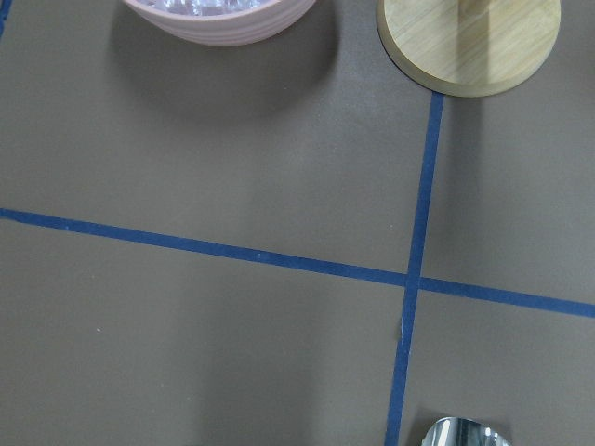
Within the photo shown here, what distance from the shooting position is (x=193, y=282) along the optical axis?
34.7cm

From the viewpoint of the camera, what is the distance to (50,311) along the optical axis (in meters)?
0.35

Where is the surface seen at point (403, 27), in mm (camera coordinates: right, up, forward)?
(87, 162, 358)

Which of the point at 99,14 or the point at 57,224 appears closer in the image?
the point at 57,224

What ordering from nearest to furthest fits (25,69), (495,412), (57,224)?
(495,412) → (57,224) → (25,69)

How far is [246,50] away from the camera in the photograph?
14.76 inches

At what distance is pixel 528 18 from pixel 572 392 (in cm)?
29.8

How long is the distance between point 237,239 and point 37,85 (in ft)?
0.75

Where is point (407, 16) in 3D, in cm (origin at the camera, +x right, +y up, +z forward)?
(9.1, 17.2, 35.9)

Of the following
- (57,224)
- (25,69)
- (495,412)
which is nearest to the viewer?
(495,412)

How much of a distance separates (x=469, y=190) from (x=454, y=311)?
0.10m

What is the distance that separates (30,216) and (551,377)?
43.6 centimetres

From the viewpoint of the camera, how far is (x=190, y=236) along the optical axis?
1.158ft

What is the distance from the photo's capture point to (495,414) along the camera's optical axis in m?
0.32

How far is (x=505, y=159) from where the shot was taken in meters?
0.35

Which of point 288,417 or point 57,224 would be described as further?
point 57,224

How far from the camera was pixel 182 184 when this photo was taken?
360 millimetres

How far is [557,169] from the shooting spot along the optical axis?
34.5cm

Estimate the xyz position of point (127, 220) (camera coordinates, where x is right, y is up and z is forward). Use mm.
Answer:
(-142, 1, 358)

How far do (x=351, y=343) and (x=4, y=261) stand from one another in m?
0.29

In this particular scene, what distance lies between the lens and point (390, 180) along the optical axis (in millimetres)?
351

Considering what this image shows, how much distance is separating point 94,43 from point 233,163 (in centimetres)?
17.2

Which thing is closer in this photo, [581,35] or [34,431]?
[34,431]
